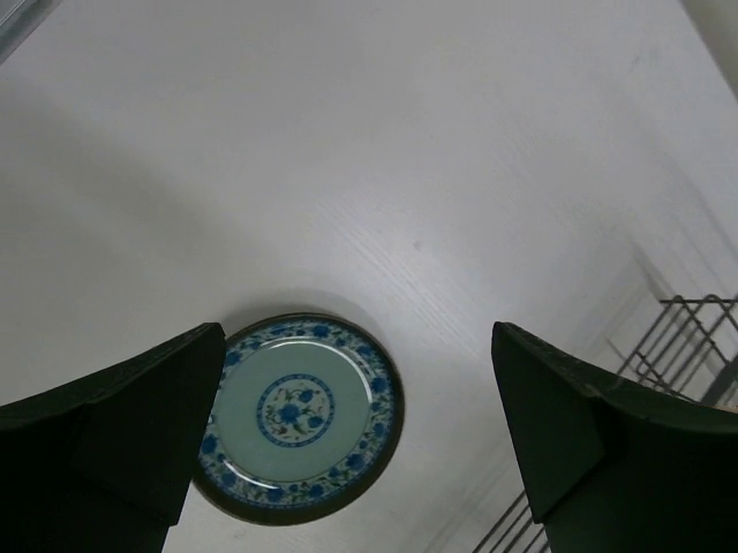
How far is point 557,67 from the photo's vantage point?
336 millimetres

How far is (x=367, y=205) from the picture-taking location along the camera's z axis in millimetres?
306

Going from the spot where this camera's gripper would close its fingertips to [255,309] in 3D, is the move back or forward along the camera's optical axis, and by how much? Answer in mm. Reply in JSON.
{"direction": "forward", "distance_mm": 143}

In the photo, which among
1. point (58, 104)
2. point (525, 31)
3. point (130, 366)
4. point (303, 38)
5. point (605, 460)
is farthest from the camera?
point (525, 31)

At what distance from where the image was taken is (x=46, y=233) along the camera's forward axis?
0.250 m

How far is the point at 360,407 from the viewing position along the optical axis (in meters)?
0.324

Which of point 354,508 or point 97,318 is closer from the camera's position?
point 97,318

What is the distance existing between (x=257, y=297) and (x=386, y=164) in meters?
0.124

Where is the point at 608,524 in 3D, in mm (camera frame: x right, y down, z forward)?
(41, 42, 77)

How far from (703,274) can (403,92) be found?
0.336m

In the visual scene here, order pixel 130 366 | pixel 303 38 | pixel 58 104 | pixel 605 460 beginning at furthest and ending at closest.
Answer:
pixel 303 38
pixel 58 104
pixel 130 366
pixel 605 460

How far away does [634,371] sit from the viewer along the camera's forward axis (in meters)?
0.409

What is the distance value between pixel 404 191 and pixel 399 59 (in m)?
0.087

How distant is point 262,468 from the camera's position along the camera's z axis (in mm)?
309

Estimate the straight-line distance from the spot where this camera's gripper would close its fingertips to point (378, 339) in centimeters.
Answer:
17.6

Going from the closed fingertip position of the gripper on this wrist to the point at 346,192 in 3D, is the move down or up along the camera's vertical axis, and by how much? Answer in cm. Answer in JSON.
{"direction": "up", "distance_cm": 7.6}

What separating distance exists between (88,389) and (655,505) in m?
0.101

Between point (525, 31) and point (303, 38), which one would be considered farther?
point (525, 31)

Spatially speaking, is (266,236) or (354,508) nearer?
(266,236)

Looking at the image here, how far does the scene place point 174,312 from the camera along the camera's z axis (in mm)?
278

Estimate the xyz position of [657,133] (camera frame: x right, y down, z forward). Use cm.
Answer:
(24.1, -12.6, 37.6)

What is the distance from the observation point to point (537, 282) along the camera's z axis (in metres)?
0.361

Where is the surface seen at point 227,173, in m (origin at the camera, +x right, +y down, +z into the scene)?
(-0.088, -0.067, 0.275)

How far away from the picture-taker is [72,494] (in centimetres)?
7.4

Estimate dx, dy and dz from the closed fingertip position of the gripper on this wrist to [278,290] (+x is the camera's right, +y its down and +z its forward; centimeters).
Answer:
(-5.6, -1.1, 14.6)

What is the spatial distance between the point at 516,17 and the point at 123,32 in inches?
10.08

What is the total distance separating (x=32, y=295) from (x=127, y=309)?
4.9 centimetres
